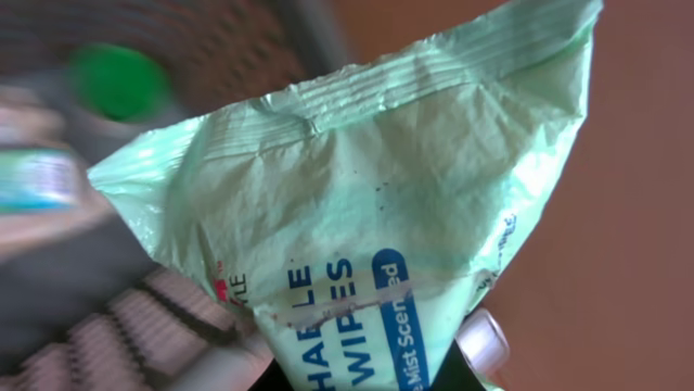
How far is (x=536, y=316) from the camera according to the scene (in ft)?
2.118

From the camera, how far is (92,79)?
30.5 cm

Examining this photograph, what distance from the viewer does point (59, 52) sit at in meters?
0.319

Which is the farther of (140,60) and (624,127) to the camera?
(624,127)

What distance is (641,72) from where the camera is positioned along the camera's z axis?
0.381 meters

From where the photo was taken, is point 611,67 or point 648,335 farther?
point 648,335

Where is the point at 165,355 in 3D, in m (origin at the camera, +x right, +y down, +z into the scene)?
(-0.119, 0.103, 0.226)

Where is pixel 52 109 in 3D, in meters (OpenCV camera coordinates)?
(-0.293, -0.086, 0.345)

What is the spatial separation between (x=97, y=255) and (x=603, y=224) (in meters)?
0.624

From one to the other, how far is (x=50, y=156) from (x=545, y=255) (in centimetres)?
64.9

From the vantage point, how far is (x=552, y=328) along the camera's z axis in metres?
0.633

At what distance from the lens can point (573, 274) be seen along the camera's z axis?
552 mm

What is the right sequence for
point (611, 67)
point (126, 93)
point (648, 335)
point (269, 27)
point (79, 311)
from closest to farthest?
point (269, 27)
point (126, 93)
point (79, 311)
point (611, 67)
point (648, 335)

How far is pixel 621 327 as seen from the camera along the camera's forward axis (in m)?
0.538

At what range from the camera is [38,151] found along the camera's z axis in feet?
0.959

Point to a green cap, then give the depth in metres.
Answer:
[117, 80], 0.311 metres

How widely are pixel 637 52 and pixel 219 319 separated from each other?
0.485 m

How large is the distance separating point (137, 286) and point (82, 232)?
75 millimetres
